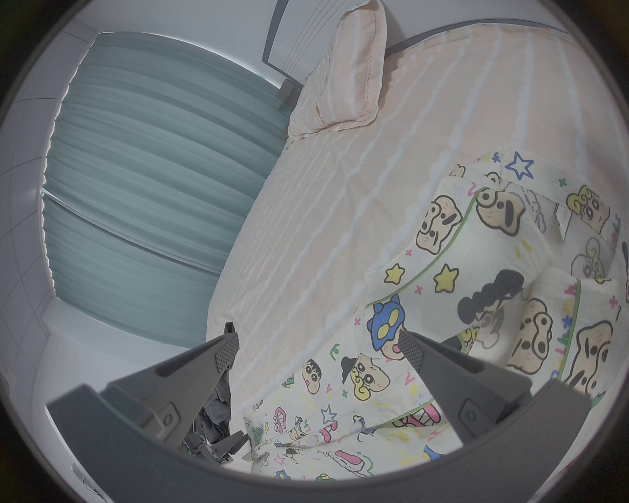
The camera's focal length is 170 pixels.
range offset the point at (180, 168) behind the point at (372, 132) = 771 mm
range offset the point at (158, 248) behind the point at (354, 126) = 909 mm
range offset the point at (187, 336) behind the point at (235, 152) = 625 mm
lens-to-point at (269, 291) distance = 406 mm
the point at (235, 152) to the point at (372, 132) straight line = 1296 mm
